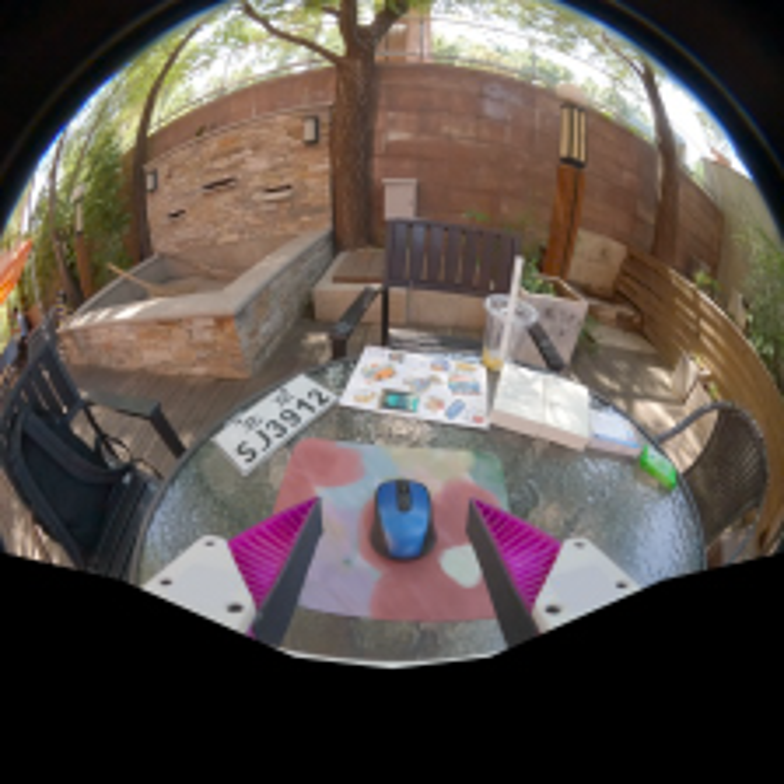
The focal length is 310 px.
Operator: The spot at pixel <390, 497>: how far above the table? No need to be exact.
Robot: 3 centimetres
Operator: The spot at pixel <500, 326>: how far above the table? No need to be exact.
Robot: 9 centimetres
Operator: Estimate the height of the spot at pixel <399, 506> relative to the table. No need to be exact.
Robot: 3 centimetres
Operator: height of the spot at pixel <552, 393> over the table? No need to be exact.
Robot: 3 centimetres
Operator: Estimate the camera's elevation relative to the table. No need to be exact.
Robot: 30 centimetres
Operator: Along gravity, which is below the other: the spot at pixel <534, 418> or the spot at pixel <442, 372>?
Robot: the spot at pixel <442, 372>
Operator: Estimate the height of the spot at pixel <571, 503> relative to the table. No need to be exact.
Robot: 0 centimetres
